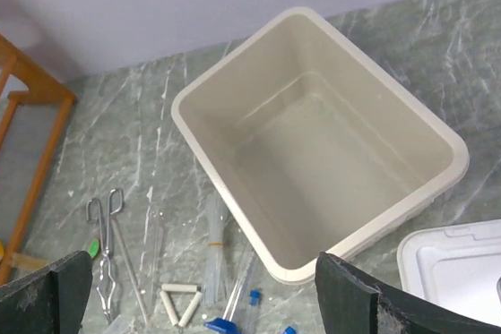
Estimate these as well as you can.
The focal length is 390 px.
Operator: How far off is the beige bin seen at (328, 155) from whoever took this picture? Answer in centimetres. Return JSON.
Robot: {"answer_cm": 54.9}
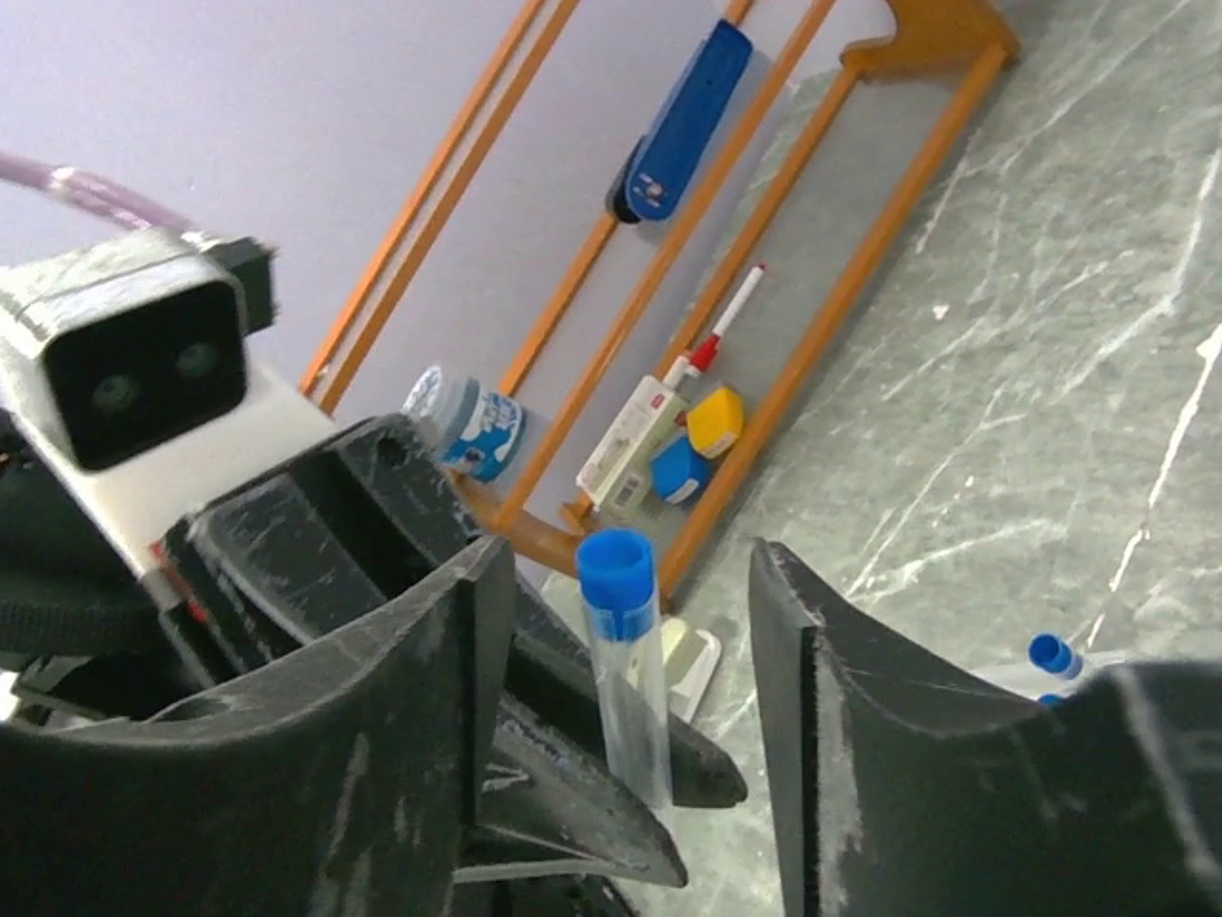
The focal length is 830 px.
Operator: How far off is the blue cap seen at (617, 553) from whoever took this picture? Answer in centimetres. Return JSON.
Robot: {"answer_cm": 13.8}
